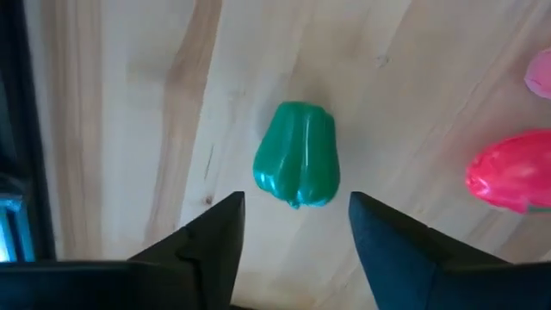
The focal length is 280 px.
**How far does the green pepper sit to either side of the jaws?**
Left by 0.1 centimetres.

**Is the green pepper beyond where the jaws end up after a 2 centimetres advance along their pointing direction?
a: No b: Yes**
b

